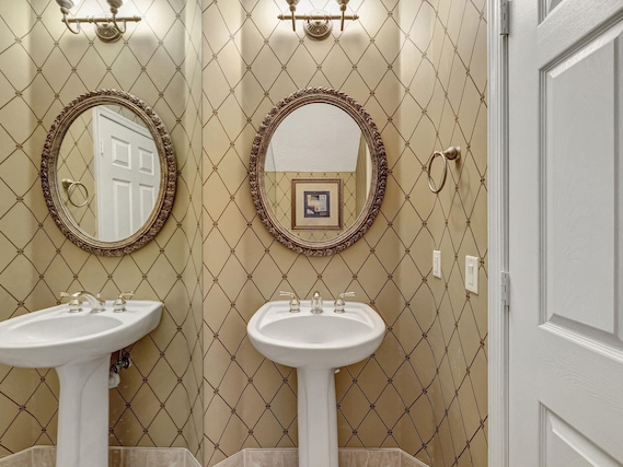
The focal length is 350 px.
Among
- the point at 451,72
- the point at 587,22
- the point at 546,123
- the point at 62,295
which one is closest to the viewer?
the point at 587,22

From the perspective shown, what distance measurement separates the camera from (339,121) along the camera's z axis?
69.0 inches

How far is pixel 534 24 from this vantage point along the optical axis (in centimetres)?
86

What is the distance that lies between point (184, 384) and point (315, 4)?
2.02 metres

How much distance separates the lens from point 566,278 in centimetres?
75

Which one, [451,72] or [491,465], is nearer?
[491,465]

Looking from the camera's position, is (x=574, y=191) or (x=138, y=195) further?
(x=138, y=195)

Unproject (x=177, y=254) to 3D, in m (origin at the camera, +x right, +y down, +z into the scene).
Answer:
(-0.69, 0.11, 1.81)

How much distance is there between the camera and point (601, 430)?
2.16 feet

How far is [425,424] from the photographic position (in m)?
1.63

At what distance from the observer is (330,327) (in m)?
1.62

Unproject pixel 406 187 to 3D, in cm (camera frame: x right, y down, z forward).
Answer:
(47, -23, 171)

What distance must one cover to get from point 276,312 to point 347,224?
0.55m

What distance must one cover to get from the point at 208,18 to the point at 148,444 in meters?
2.16

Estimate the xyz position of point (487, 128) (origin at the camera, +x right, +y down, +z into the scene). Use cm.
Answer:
(54, -32, 107)

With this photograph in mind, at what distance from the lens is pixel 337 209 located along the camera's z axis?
176cm

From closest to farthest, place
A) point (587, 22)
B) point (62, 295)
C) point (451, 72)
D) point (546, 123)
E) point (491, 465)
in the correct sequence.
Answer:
point (587, 22) → point (546, 123) → point (491, 465) → point (451, 72) → point (62, 295)

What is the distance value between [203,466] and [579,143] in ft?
6.37

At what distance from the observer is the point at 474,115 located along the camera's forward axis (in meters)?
1.18

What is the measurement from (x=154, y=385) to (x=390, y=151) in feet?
5.55

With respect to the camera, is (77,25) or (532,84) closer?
(532,84)

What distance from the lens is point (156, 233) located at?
1.79 m

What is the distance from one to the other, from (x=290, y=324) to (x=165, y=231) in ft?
2.65
